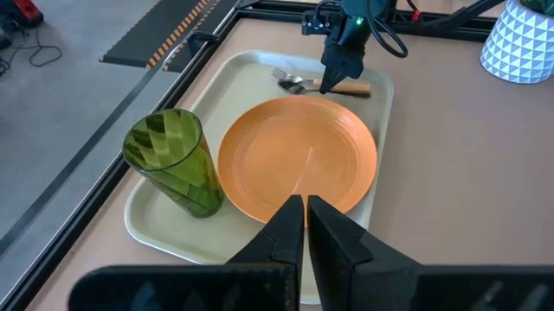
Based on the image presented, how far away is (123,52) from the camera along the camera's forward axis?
2.427m

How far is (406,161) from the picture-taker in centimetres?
45.2

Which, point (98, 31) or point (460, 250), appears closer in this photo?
point (460, 250)

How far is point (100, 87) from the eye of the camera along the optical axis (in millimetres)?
2201

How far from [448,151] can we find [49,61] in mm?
3209

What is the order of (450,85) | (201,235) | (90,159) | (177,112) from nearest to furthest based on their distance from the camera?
(177,112) < (201,235) < (450,85) < (90,159)

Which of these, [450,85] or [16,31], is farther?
[16,31]

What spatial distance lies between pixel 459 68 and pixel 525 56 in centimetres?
10.4

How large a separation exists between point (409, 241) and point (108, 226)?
44.9cm

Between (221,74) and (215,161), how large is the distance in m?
0.208

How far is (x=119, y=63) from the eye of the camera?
7.697ft

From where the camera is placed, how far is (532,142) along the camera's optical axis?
1.482 ft

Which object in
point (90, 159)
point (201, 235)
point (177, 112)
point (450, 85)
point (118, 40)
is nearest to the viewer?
point (177, 112)

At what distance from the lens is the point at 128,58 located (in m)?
2.365

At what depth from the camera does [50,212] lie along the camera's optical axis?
5.127 ft

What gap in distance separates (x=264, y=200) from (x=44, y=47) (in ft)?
10.841

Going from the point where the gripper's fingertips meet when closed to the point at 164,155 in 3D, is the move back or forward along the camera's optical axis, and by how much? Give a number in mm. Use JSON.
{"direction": "forward", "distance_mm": 250}

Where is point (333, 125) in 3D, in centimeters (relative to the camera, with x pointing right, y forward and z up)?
(9.4, 48.7, 5.7)

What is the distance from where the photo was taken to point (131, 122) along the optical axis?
192.3 cm

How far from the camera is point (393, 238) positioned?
385 mm

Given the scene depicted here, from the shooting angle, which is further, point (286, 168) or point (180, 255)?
point (286, 168)

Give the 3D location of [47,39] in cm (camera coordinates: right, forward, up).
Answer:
(-226.3, 270.1, 116.2)

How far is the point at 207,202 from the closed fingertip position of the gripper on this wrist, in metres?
0.311

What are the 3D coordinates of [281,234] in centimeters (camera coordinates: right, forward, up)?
(0.1, 7.2, -2.0)

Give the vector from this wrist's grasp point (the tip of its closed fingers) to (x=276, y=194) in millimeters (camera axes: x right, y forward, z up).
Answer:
(-15, 318, -36)

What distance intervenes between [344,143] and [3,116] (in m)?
2.775

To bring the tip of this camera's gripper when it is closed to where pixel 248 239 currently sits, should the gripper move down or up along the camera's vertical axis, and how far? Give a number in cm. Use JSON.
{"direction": "down", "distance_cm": 9.7}
